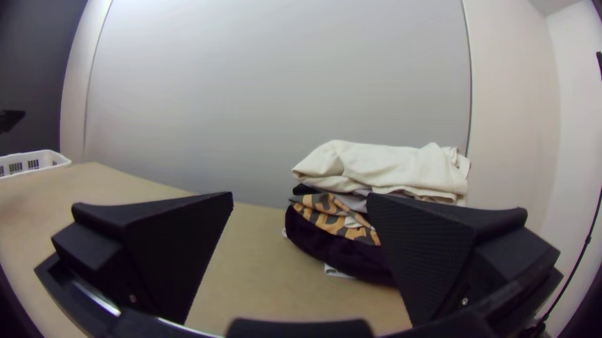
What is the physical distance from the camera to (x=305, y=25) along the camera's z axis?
64.5 centimetres

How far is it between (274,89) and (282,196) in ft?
1.150

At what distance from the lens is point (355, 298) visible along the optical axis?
24.4cm

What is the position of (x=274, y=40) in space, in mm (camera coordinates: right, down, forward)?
(-88, -342, 656)

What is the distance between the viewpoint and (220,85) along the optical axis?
2.232 feet

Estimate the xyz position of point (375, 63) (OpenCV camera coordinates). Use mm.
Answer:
(244, -263, 644)

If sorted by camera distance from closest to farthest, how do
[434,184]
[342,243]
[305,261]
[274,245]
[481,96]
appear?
1. [434,184]
2. [342,243]
3. [305,261]
4. [274,245]
5. [481,96]

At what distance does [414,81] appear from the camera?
25.19 inches

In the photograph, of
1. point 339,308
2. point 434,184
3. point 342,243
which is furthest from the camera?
point 342,243

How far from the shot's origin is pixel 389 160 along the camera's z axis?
0.314 metres

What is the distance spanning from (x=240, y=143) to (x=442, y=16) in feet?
2.999

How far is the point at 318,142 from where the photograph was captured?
674mm

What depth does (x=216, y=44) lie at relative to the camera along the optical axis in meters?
0.670

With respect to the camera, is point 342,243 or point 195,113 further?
point 195,113

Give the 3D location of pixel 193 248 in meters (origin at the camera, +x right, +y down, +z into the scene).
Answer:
(-0.040, 0.039, 0.066)

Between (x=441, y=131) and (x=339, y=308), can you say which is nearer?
(x=339, y=308)

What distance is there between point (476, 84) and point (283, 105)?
0.755 m

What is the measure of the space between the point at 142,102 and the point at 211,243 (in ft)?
3.003

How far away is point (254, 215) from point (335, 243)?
0.865 feet

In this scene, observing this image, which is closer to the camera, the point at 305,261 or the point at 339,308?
the point at 339,308

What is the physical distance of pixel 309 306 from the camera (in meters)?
0.228

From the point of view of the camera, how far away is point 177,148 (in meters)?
0.709

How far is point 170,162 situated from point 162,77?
34.0cm
